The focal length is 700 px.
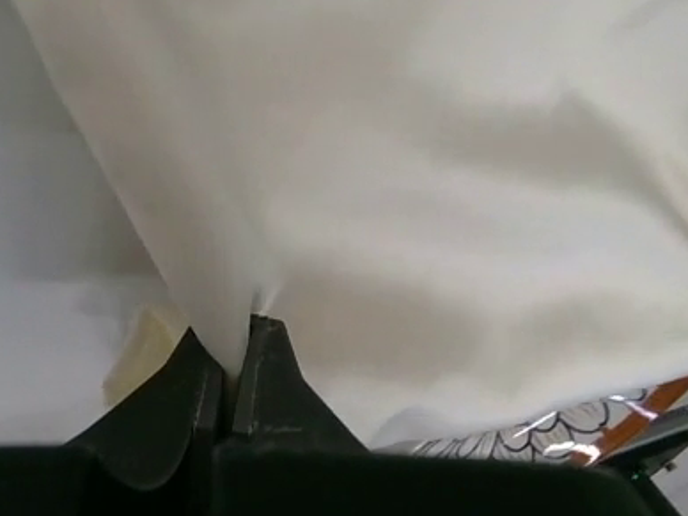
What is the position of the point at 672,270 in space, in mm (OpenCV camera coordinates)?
(122, 5, 273)

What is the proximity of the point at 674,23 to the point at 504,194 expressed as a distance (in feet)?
0.217

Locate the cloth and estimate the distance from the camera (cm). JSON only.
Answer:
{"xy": [444, 87], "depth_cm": 17.8}

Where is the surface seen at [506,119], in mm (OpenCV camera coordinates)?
(44, -38, 195)

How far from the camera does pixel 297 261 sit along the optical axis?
0.187 meters

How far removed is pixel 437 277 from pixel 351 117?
71 millimetres

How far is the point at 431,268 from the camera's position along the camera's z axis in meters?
0.219

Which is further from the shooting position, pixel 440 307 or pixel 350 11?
pixel 440 307

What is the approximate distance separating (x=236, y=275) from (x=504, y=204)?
0.095m

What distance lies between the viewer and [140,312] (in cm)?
18.8

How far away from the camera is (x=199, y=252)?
0.153m

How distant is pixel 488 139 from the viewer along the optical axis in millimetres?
197

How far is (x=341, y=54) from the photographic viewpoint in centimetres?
15.5

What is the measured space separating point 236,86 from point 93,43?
33 mm

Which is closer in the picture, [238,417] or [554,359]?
[238,417]

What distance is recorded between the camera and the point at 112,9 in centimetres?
12.1

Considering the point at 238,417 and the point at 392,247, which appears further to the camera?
the point at 392,247

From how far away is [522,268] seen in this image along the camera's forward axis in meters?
0.242
